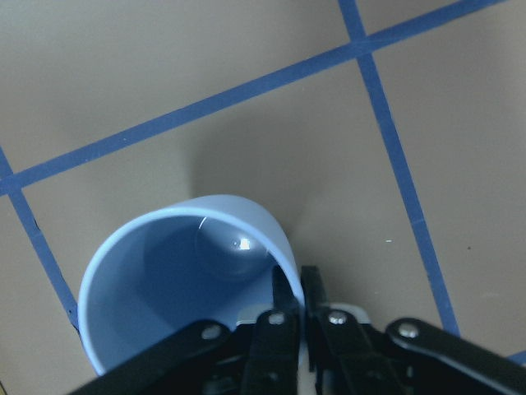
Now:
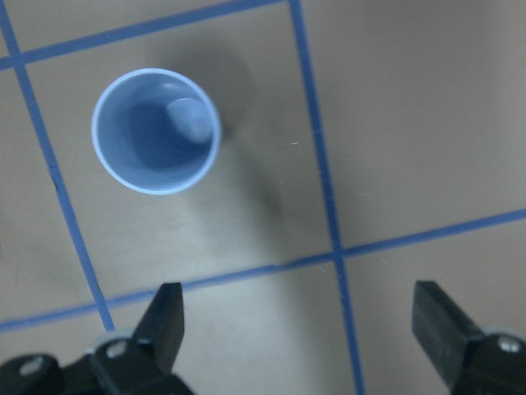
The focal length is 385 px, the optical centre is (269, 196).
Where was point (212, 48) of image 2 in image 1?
[263, 133]
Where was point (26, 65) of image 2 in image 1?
[23, 189]
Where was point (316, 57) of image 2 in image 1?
[406, 124]
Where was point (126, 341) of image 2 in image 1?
on the gripper
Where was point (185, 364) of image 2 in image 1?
out of view
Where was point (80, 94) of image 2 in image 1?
[96, 216]
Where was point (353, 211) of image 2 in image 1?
[477, 317]
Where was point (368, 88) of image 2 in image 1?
[482, 155]
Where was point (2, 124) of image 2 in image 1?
[1, 267]
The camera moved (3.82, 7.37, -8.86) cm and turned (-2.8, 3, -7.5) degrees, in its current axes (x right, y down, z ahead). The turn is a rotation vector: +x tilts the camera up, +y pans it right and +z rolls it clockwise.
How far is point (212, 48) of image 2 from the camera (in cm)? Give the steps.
In image 1: (263, 133)
Lens distortion: small
Corrected for the turn = (263, 133) rotated by (2.8, -3, 7.5) degrees = (252, 112)
Parallax in y = 112 − 48 = 64 px
Pixels from centre = 112 − 196 = -84 px
Depth = (focal length × move down − pixels from centre × move ahead) ÷ parallax = (385 × 7.37 − (-84) × (-8.86)) ÷ 64 = (2837.45 − 744.24) ÷ 64 = 2093.21 ÷ 64 = 32.7 cm
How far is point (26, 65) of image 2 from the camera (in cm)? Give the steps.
In image 1: (23, 189)
Lens distortion: small
Corrected for the turn = (23, 189) rotated by (2.8, -3, 7.5) degrees = (-3, 135)
Parallax in y = 135 − 65 = 70 px
Pixels from centre = 135 − 196 = -61 px
Depth = (focal length × move down − pixels from centre × move ahead) ÷ parallax = (385 × 7.37 − (-61) × (-8.86)) ÷ 70 = (2837.45 − 540.46) ÷ 70 = 2296.99 ÷ 70 = 32.8 cm
